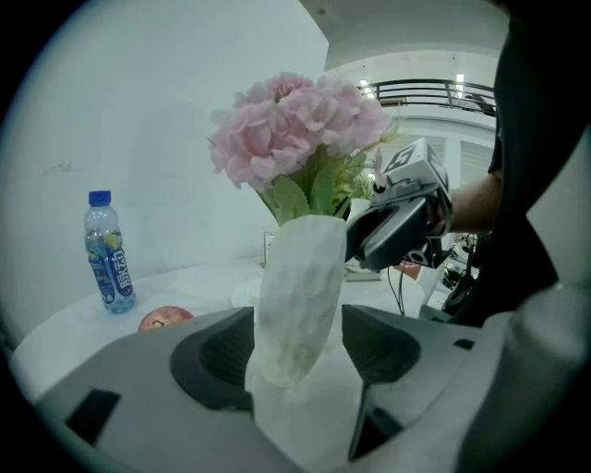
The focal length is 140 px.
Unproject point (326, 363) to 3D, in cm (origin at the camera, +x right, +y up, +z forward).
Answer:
(4.4, -19.1, 16.4)

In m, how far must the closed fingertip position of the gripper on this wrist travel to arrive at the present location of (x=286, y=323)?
0.03

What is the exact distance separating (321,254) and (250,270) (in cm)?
37.2

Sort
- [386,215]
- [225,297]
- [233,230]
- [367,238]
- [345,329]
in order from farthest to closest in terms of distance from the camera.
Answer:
1. [233,230]
2. [225,297]
3. [386,215]
4. [367,238]
5. [345,329]

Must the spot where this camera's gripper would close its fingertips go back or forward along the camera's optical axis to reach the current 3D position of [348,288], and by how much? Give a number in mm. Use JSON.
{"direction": "forward", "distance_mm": 271}

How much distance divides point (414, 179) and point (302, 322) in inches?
7.35

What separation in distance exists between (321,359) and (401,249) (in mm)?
197

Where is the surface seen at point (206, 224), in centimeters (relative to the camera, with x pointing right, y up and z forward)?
(-26.4, 3.5, 36.0)

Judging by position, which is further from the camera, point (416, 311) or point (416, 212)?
point (416, 311)

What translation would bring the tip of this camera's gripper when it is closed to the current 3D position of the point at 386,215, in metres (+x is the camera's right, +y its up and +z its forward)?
(0.103, 0.080, 0.045)

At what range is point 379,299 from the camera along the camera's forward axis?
1.096 ft

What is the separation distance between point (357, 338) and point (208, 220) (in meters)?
0.43

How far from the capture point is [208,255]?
0.38 meters

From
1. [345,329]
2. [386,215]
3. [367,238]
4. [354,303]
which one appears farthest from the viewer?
[354,303]

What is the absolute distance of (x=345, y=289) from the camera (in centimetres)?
37.4

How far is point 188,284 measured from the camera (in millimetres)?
278

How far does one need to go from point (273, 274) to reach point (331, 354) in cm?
19.8

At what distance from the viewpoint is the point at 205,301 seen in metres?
0.24

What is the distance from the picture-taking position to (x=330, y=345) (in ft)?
0.66

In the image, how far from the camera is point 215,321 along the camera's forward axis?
58 millimetres

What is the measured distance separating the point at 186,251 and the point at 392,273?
774 mm

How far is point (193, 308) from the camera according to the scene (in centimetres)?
21.6

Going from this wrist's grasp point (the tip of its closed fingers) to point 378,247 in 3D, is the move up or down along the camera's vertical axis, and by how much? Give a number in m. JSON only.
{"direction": "up", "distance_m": 0.046}

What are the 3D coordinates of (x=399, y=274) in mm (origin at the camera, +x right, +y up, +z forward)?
(455, -169, 529)

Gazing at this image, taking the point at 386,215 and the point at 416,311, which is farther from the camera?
the point at 416,311

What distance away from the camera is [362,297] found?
34.2 centimetres

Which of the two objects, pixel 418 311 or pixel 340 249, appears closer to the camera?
pixel 340 249
